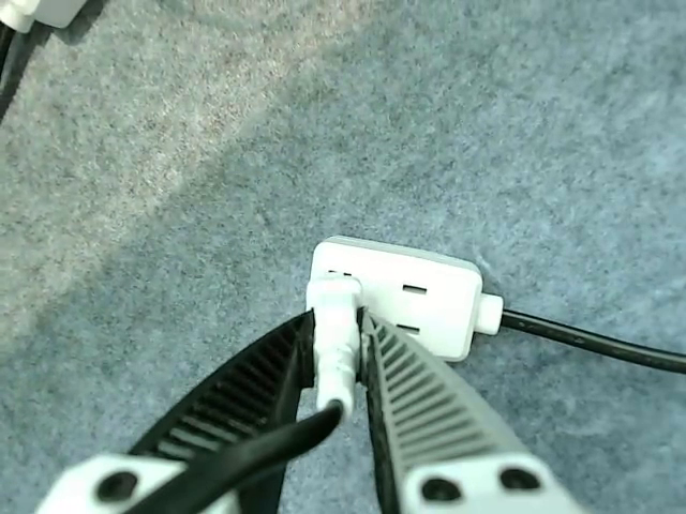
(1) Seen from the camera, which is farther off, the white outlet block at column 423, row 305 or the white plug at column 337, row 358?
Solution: The white outlet block.
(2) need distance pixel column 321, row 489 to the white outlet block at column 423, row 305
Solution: 0.099 meters.
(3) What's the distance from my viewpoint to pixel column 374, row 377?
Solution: 0.111 meters.
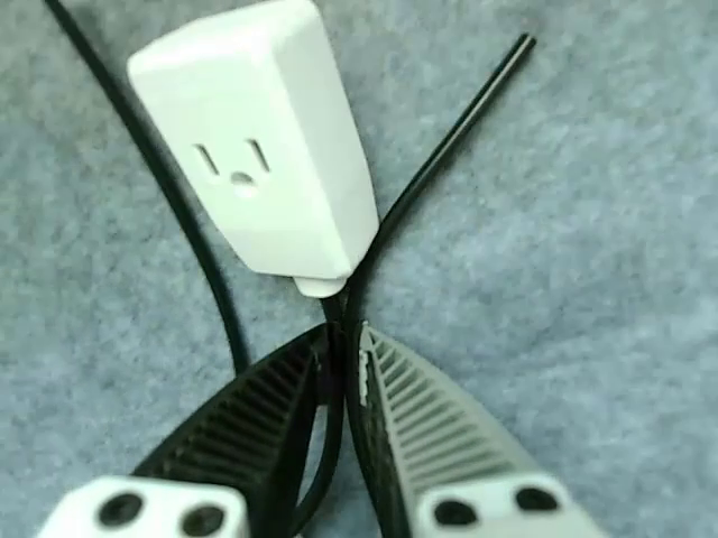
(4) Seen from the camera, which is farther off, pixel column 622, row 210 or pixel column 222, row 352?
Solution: Pixel column 222, row 352.
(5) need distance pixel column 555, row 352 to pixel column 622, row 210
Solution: 0.034 meters.
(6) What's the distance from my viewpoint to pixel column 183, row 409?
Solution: 0.141 meters.
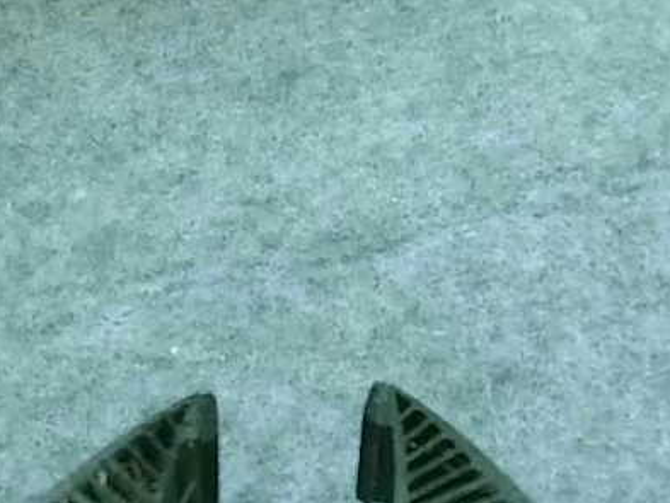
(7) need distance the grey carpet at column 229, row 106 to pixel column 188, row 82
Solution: 0.017 meters.
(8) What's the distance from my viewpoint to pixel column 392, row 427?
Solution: 0.117 meters.
